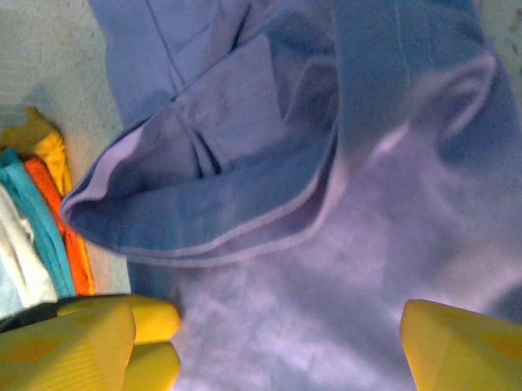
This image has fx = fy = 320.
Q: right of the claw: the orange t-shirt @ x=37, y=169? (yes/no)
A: No.
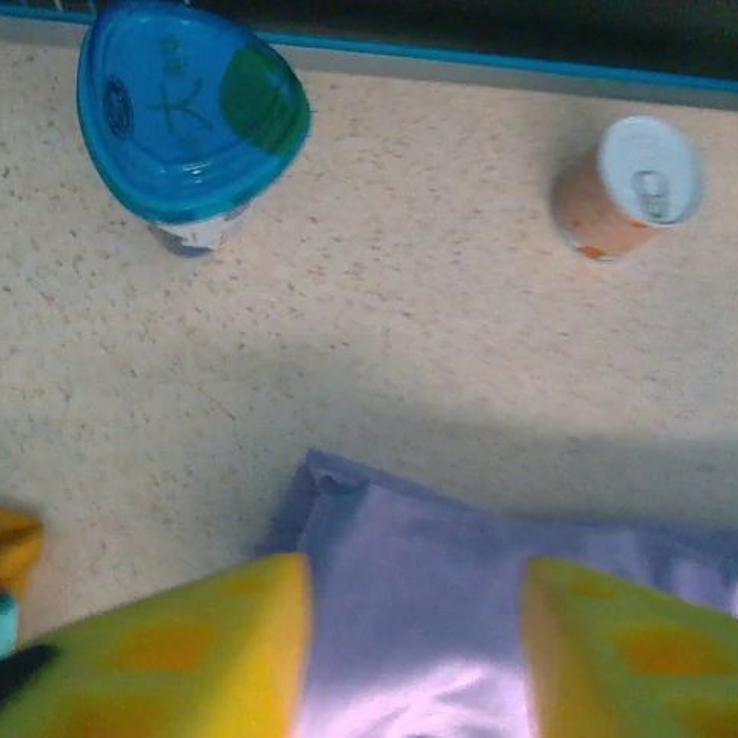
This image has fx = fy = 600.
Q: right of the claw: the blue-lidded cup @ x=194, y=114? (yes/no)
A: No.
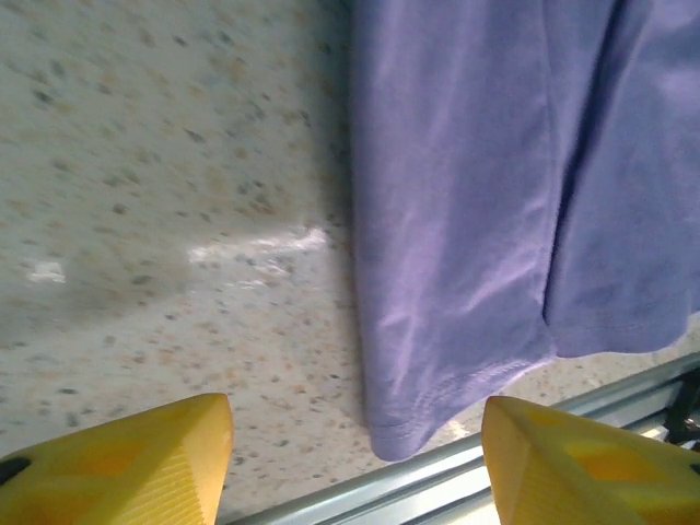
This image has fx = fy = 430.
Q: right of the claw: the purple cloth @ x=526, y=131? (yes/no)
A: Yes.
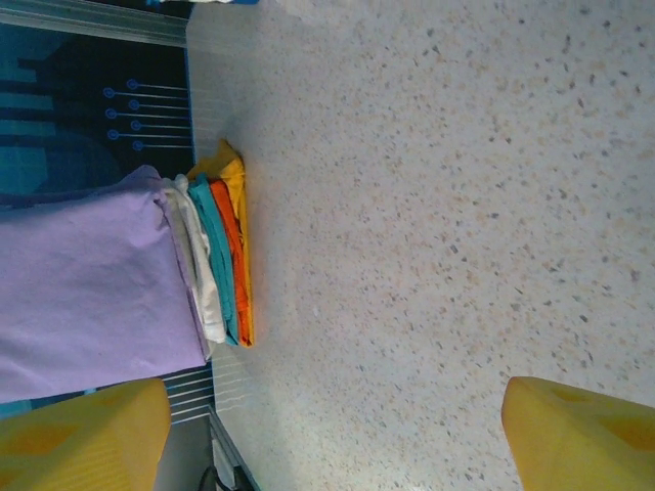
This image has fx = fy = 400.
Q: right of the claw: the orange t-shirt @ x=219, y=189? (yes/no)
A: No.
